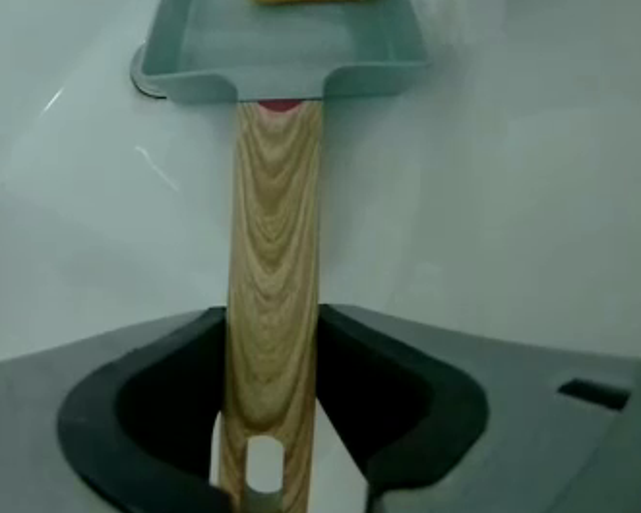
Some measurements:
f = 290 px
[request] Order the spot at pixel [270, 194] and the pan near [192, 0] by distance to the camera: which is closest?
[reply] The spot at pixel [270, 194] is nearer the lens.
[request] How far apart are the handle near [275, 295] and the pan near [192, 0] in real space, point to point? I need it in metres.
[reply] I get 0.217 metres.
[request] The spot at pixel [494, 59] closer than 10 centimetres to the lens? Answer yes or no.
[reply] no
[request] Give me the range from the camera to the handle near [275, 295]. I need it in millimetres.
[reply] Close to 100 millimetres.
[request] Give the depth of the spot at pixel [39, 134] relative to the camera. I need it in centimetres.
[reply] It's roughly 12.4 centimetres from the lens.
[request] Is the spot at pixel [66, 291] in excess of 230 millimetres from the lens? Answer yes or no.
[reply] no
